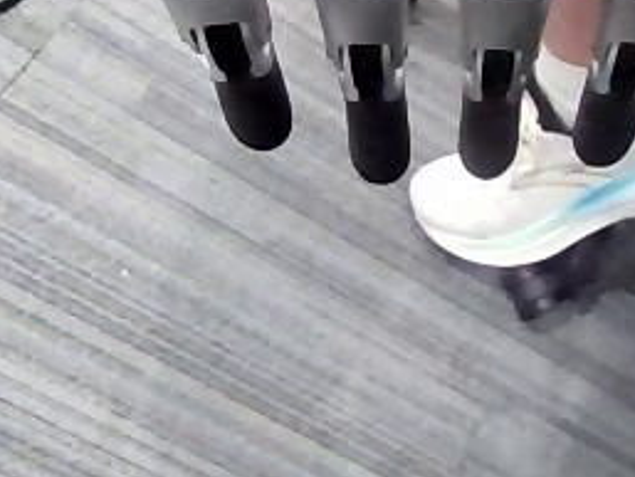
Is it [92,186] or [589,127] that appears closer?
[589,127]

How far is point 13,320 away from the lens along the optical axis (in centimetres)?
62.8

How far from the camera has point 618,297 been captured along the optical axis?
0.689 meters

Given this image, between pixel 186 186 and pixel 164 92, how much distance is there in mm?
85

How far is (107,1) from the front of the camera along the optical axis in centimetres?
71.4

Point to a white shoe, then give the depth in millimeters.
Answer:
(571, 191), 589 millimeters

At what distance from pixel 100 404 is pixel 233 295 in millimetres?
124

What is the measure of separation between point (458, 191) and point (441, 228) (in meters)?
0.038

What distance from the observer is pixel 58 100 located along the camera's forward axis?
682 mm

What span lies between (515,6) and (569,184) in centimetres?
49.2

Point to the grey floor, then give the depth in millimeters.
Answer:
(13, 386), 615 millimeters

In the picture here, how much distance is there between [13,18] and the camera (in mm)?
699

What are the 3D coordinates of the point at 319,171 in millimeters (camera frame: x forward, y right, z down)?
(695, 4, -60)

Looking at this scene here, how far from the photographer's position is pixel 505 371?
25.91 inches

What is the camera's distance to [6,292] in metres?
0.634

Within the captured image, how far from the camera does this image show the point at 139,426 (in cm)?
61.7

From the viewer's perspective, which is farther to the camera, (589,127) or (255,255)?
(255,255)

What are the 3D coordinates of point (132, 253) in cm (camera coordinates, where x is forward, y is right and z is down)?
(65.4, -14.0, 1.3)
